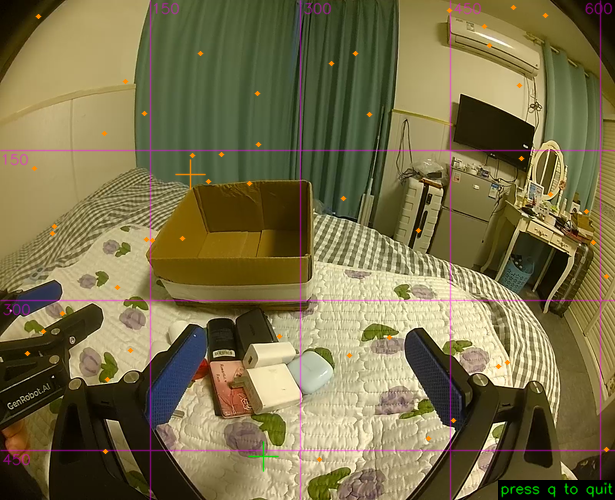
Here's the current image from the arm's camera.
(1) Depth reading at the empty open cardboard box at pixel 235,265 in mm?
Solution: approximately 261 millimetres
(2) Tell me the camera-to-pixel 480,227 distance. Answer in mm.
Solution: approximately 1386 millimetres
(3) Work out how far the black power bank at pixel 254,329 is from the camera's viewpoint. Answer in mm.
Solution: approximately 288 millimetres
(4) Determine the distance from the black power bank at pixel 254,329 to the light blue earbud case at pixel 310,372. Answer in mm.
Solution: approximately 90 millimetres
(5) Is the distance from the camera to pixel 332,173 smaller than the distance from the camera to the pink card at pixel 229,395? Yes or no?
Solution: no
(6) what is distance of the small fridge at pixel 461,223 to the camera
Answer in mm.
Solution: approximately 1436 millimetres
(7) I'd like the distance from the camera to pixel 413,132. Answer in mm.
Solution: approximately 1629 millimetres
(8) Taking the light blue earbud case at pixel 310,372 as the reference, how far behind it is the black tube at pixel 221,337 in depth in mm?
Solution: approximately 44 millimetres
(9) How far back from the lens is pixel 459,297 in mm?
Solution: approximately 327 millimetres
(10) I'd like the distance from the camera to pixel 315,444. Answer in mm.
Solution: approximately 179 millimetres
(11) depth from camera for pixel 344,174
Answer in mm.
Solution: approximately 2075 millimetres
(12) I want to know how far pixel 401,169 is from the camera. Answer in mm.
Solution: approximately 1822 millimetres
